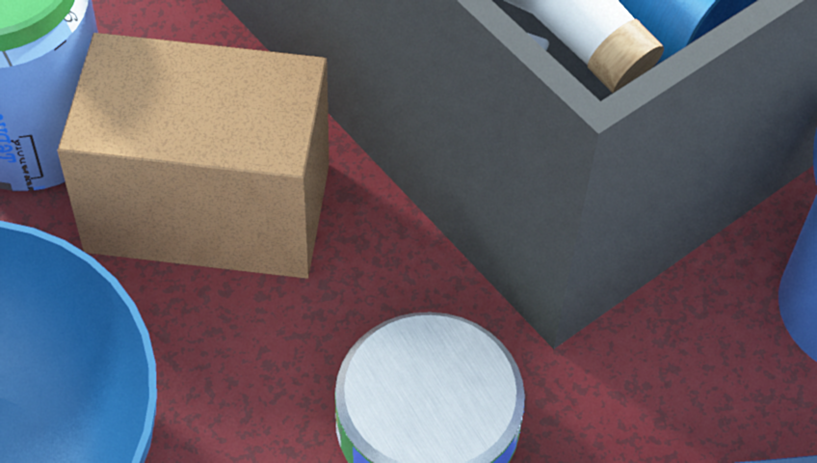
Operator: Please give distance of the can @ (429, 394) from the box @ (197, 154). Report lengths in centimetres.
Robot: 15.0 centimeters
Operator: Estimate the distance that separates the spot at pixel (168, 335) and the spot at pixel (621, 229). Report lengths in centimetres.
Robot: 22.3 centimeters
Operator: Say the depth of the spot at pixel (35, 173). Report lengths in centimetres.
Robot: 78.3 centimeters
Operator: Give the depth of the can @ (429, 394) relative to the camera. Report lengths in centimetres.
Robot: 70.3 centimeters
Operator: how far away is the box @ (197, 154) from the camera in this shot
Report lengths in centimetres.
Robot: 71.1 centimeters
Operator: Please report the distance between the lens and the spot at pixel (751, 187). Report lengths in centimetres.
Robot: 78.3 centimeters
